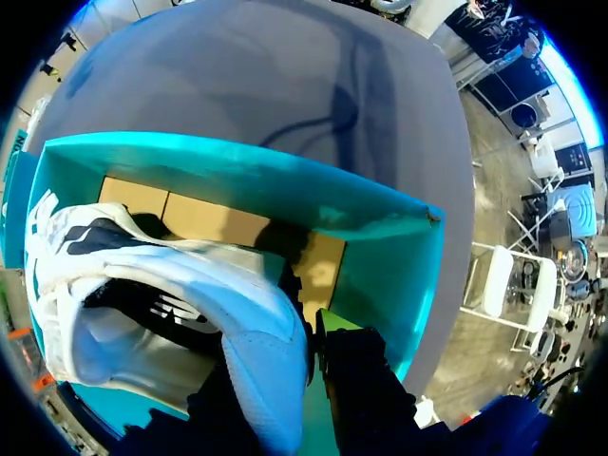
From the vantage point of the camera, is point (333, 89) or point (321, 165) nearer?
point (321, 165)

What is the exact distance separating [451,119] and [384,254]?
36.9cm

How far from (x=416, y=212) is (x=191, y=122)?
0.27 meters

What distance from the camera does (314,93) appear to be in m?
0.23

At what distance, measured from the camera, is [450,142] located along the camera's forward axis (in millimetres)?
261

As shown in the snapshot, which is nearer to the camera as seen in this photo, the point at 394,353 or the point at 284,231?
the point at 394,353

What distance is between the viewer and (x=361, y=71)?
0.25 meters

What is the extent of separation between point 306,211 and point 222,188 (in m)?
0.06

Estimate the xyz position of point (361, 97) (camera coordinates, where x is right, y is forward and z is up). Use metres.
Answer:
(0.088, 0.241, 0.202)

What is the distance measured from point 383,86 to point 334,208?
0.29 meters

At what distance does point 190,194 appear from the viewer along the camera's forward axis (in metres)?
0.18

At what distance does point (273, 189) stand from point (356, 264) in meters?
0.11

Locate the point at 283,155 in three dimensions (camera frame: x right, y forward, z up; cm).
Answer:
(-0.8, 7.7, 3.1)

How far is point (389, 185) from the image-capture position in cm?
23.6

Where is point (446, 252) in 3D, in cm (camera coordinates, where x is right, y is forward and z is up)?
(21.6, 24.3, -2.9)

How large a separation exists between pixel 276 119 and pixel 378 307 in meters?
0.23

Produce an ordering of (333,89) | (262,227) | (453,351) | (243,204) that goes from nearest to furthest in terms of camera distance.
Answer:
(243,204) → (262,227) → (333,89) → (453,351)

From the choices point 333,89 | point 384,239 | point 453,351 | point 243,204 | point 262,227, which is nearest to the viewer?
point 384,239

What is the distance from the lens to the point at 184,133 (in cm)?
20.6

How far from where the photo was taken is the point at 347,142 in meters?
0.23

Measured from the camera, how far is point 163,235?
0.628 ft

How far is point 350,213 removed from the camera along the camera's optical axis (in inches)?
4.54

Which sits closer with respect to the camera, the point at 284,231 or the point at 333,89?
the point at 284,231
